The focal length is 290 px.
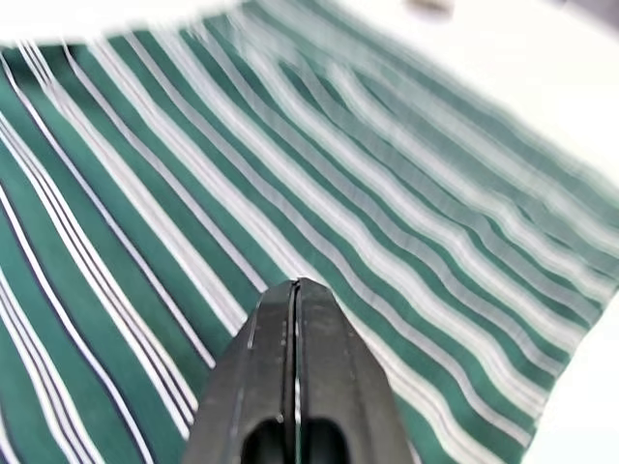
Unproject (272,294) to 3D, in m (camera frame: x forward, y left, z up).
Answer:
(0.083, 0.010, -0.012)

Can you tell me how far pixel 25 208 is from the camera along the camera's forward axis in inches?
6.40

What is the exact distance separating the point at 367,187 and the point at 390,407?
17.9 cm

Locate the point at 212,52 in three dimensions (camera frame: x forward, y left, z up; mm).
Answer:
(248, 81, 168)

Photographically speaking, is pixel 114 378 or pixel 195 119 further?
pixel 195 119

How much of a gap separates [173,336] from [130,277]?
0.041 metres

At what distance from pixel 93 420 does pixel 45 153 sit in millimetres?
161

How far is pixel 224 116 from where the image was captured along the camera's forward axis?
224 mm

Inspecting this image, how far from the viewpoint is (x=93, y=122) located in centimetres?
20.0

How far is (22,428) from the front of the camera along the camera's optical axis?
0.124m

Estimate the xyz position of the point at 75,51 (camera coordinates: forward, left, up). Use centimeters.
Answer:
(22.2, 17.9, 15.4)

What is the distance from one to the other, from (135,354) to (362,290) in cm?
12.5

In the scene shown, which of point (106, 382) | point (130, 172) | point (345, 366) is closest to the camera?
point (345, 366)

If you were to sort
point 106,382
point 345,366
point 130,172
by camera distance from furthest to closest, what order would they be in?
point 130,172
point 106,382
point 345,366

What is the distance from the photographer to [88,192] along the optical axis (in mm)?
175

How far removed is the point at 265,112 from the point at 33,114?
0.156 meters

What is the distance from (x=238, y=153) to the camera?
21.1cm

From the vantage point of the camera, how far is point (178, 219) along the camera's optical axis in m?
0.177

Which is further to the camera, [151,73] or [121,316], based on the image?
[151,73]

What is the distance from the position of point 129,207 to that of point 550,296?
273 millimetres

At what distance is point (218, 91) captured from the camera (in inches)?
9.18

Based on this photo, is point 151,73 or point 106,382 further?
point 151,73

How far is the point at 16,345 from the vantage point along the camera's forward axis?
0.446ft
